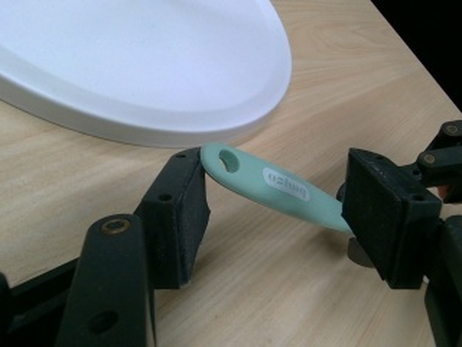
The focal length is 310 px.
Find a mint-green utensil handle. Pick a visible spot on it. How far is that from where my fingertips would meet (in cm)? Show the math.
Where the fingertips would meet: at (283, 179), depth ≈ 11.2 cm
Mint-green utensil handle: at (282, 190), depth ≈ 10.1 cm
Forward = object depth - fingertip depth = 10.1 - 11.2 = -1.1 cm
Right of the fingertips ≈ -0.1 cm
Down from the fingertips ≈ 0.3 cm
Total distance = √(forward² + right² + down²) = √((-1.1)² + (-0.1)² + 0.3²) = 1.1 cm
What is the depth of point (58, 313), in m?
0.062
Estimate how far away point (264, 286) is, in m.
0.135
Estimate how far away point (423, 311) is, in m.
0.186
